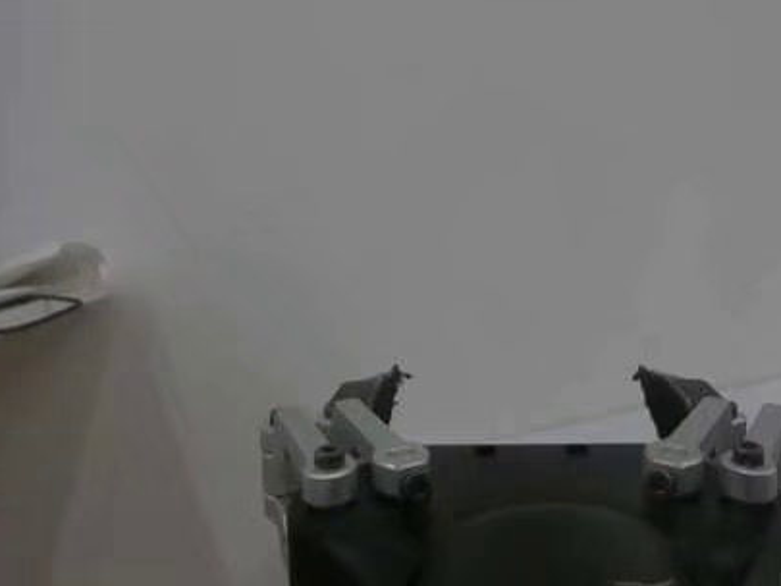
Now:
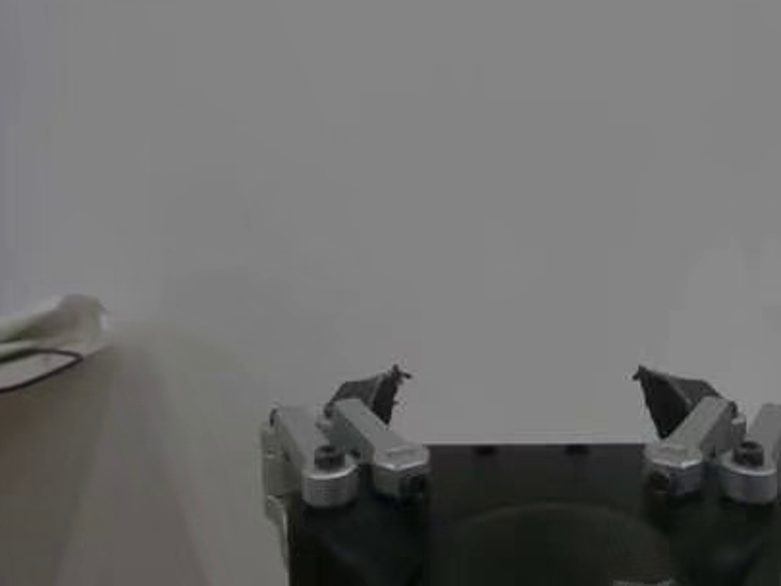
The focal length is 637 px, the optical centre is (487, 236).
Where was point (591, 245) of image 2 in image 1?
[585, 200]
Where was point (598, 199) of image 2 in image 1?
[594, 154]
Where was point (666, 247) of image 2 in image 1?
[660, 203]
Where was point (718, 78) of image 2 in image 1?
[716, 33]
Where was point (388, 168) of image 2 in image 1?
[385, 120]
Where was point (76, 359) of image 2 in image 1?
[75, 304]
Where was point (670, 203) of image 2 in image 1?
[665, 159]
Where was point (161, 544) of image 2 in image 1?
[161, 489]
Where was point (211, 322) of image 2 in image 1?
[208, 272]
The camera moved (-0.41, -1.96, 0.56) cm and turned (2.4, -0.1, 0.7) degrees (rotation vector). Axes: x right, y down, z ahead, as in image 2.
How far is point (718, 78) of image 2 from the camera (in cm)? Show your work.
Same point in image 1: (716, 33)
Lens distortion: small
With the camera's turn undone = (716, 33) rotated by (-2.4, 0.1, -0.7) degrees = (712, 59)
Disparity in y = 59 - 78 = -19 px
Pixels from centre = 59 - 236 = -177 px
Depth = (focal length × move down - pixels from centre × move ahead) / disparity = (637 × (-1.96) - (-177) × 0.56) / (-19) = (-1248.52 - (-99.12)) / (-19) = -1149.4 / (-19) = 60.5 cm
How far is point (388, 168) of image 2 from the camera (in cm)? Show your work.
Same point in image 1: (385, 120)
Lens distortion: small
With the camera's turn undone = (385, 120) rotated by (-2.4, 0.1, -0.7) degrees = (386, 149)
Disparity in y = 149 - 168 = -19 px
Pixels from centre = 149 - 236 = -87 px
Depth = (focal length × move down - pixels from centre × move ahead) / disparity = (637 × (-1.96) - (-87) × 0.56) / (-19) = (-1248.52 - (-48.72)) / (-19) = -1199.8 / (-19) = 63.1 cm
